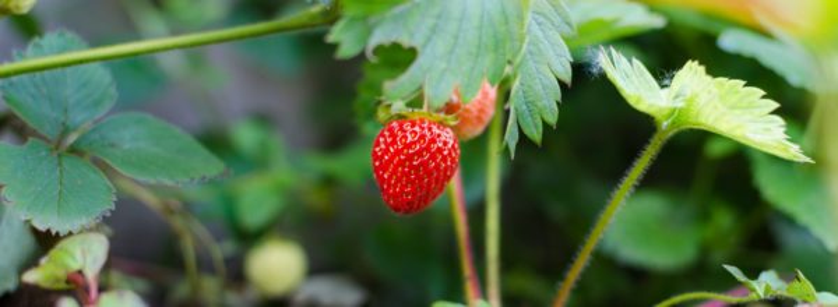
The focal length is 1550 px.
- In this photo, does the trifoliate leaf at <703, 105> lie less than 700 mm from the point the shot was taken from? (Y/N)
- Y
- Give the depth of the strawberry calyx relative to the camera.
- ~277 mm
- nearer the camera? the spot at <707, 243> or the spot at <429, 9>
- The spot at <429, 9>
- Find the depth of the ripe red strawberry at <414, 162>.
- ~270 mm
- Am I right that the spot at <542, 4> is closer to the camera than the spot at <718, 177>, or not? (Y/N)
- Y
